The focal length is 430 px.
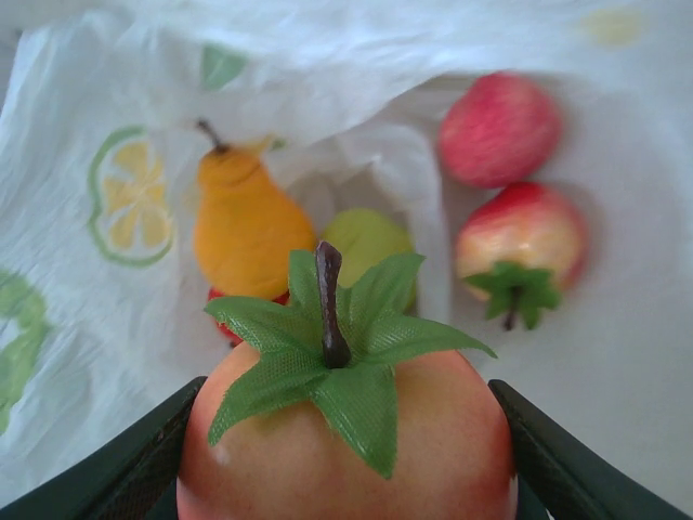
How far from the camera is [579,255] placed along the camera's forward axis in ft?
0.621

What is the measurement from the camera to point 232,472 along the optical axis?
0.217ft

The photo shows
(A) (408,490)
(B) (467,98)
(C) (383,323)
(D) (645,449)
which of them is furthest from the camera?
(B) (467,98)

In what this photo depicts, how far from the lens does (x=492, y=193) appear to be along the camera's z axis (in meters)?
0.242

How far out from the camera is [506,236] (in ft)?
0.629

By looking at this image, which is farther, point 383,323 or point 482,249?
point 482,249

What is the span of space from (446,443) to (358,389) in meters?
0.016

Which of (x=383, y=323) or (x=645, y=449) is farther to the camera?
(x=645, y=449)

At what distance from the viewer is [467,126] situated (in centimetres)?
22.5

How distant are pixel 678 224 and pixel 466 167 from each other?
10.5cm

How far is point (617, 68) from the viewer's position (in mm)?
246

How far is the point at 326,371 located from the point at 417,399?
0.64 inches

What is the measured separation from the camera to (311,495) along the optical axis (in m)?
0.062

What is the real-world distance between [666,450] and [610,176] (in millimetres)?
135

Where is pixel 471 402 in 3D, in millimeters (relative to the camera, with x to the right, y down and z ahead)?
(23, 26, 75)

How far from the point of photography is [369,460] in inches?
2.45

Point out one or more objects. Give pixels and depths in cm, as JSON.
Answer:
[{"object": "orange-yellow pear", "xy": [245, 222], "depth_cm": 21.9}, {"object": "peach", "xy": [342, 446], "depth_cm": 6.5}, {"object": "green apple", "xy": [368, 238], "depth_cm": 22.8}]

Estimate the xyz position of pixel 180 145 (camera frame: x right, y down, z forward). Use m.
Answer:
(-0.080, -0.054, 0.207)
